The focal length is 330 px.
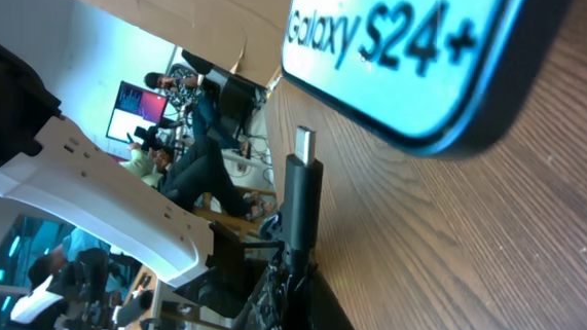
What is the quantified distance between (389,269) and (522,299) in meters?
0.130

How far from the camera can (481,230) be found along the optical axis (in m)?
0.264

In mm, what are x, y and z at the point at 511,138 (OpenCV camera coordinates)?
(178, -22, 265)

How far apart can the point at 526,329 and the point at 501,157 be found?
0.417 feet

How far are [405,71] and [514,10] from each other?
0.048 feet

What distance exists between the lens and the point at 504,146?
26.8 cm

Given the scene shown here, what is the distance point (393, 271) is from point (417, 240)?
0.139ft

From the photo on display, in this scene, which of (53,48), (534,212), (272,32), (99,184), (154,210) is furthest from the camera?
(53,48)

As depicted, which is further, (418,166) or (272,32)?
(272,32)

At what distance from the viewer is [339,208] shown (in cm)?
44.7

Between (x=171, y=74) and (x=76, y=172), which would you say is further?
(x=171, y=74)

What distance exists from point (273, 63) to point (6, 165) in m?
0.664

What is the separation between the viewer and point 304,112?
65.4 centimetres

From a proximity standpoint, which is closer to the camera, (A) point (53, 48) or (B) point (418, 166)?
(B) point (418, 166)

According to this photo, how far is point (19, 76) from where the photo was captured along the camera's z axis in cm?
26.2

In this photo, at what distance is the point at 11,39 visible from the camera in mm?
3297

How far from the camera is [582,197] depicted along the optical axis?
21.0cm

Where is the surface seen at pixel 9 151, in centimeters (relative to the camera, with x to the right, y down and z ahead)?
(-20.1, -0.9, 24.0)

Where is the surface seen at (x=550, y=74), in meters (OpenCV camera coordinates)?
(0.201, -0.071, 0.252)

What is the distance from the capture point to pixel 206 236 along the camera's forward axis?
374mm

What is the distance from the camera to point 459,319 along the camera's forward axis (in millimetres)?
257

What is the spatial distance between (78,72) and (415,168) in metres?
4.059

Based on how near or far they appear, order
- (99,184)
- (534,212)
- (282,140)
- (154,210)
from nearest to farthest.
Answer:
(534,212), (99,184), (154,210), (282,140)
